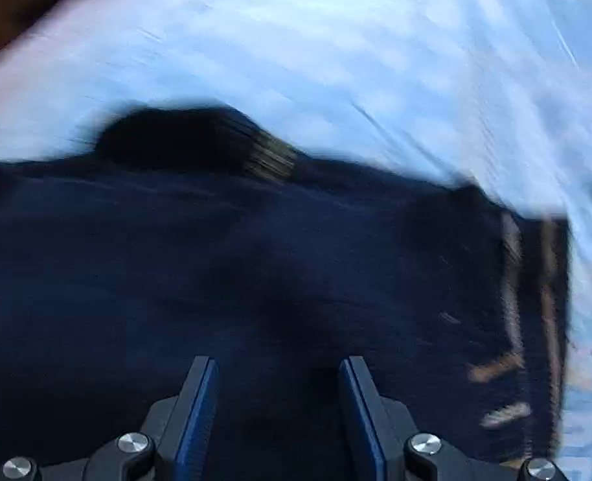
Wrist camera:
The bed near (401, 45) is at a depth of 32.0 centimeters.
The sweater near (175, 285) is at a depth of 17.0 centimeters.
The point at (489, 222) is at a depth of 16.2 centimeters.
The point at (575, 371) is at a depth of 14.2 centimeters.
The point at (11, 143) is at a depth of 36.1 centimeters.
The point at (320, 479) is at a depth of 11.3 centimeters.
